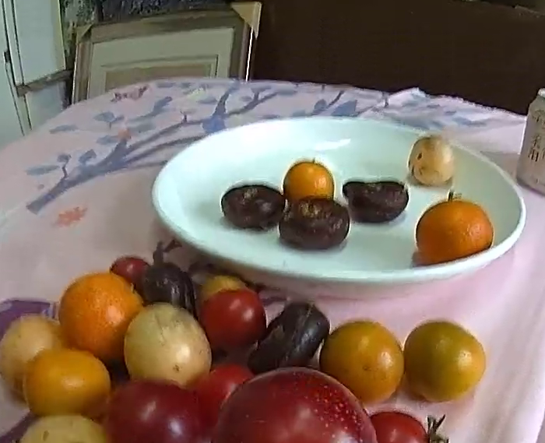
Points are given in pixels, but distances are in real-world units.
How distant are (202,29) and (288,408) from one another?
4.464ft

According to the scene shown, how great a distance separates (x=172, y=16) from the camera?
4.427 ft

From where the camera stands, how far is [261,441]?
0.308ft

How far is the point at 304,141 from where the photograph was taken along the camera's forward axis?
1.432 ft

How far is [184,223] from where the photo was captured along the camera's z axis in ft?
1.008

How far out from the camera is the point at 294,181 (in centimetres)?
32.6

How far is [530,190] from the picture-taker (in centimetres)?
40.2

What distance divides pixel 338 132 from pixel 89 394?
0.330 m

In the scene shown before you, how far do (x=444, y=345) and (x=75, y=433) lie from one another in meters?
0.157

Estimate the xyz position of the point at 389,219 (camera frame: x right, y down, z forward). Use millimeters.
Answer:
(79, -3, 322)

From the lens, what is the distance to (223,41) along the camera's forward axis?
4.210 feet

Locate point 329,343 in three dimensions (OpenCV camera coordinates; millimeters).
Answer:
(24, 51, 197)

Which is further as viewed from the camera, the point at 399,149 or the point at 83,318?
the point at 399,149

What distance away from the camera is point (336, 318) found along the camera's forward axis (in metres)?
0.251

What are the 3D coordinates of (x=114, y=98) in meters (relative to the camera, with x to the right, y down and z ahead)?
(-0.246, -0.205, 0.720)

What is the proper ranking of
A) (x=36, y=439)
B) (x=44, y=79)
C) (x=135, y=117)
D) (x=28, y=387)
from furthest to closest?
1. (x=44, y=79)
2. (x=135, y=117)
3. (x=28, y=387)
4. (x=36, y=439)

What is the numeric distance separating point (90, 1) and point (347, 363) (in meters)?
1.757

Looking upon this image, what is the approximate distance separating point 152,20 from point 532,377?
1.460 metres

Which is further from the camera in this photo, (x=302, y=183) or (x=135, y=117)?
(x=135, y=117)

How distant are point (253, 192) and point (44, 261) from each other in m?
0.157

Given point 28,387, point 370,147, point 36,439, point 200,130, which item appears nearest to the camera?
point 36,439

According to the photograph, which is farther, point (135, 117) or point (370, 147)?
point (135, 117)

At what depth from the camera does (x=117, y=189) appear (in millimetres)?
413
